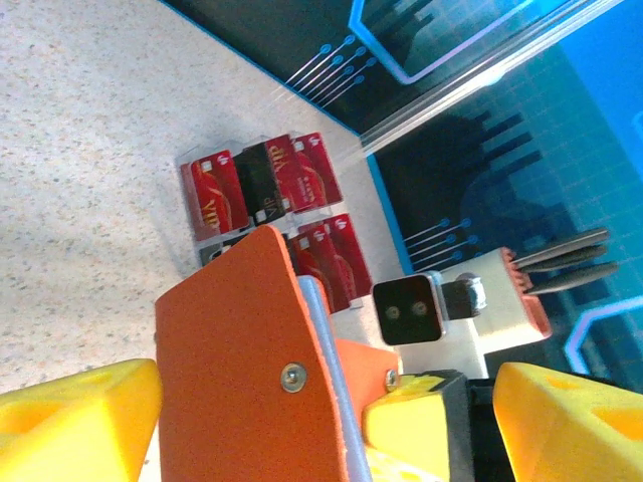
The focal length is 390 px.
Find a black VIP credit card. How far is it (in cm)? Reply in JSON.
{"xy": [264, 201], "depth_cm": 39.3}
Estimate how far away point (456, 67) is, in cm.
79.7
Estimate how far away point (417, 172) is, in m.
0.871
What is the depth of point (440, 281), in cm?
24.1
